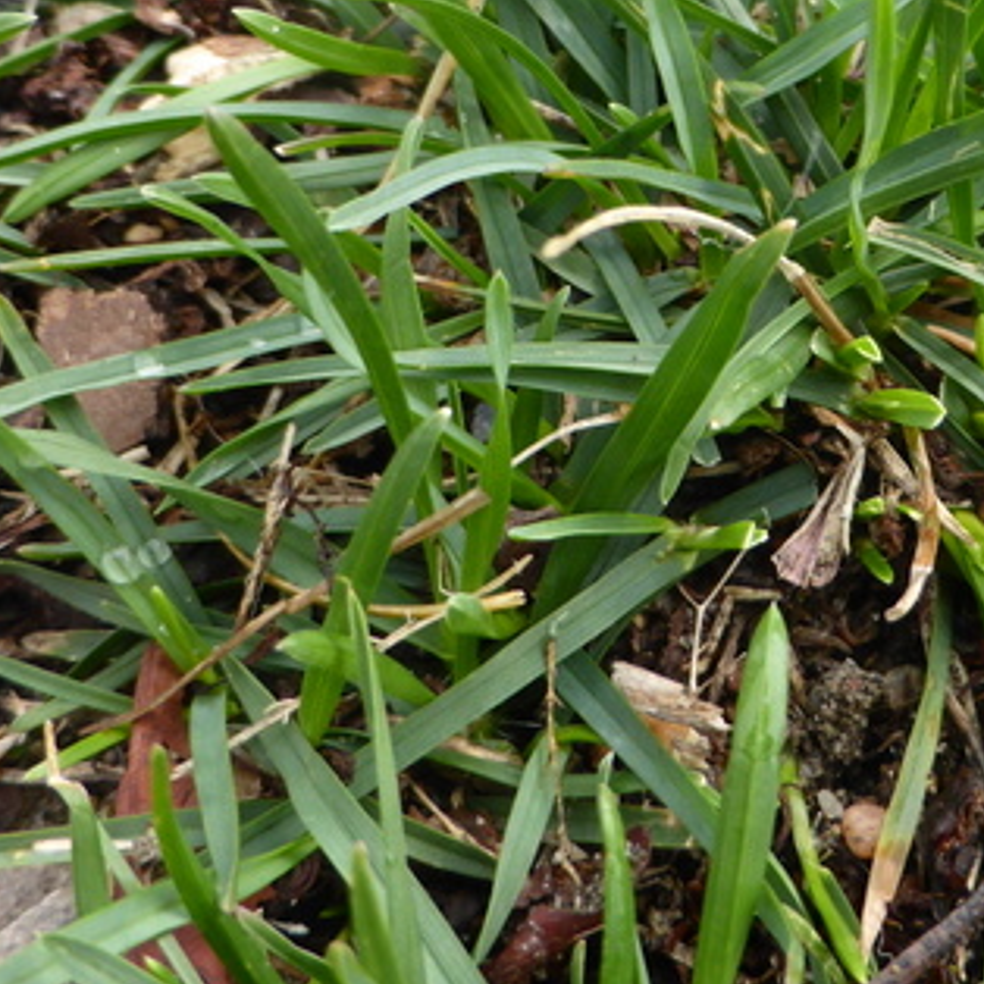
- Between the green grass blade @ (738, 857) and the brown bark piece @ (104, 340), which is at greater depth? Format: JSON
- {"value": "brown bark piece"}
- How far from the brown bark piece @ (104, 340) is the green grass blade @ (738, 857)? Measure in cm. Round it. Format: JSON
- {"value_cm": 7}
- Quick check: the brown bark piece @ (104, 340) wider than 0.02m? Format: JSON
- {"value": false}
